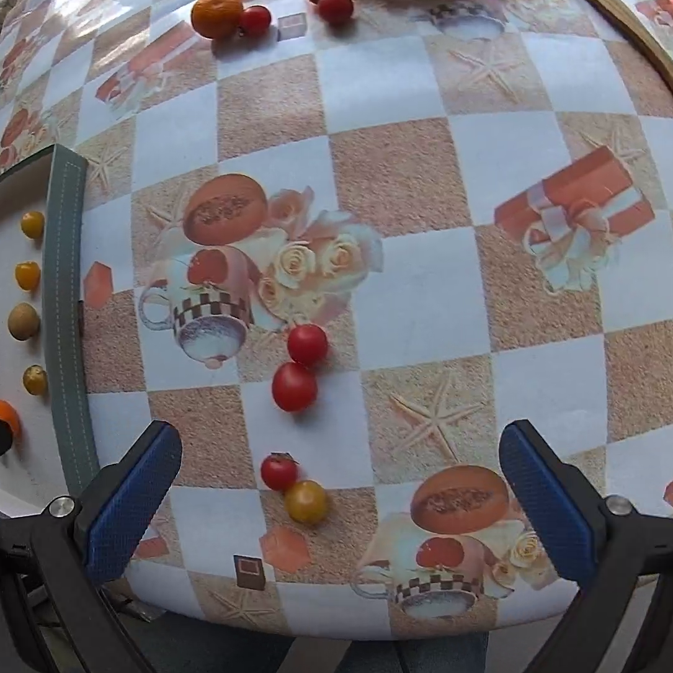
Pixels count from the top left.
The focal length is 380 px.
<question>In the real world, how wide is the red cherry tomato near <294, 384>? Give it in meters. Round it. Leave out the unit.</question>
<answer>0.02</answer>
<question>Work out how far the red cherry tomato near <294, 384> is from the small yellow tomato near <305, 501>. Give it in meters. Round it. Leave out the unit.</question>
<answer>0.06</answer>
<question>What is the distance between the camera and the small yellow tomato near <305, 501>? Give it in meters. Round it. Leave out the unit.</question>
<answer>0.17</answer>
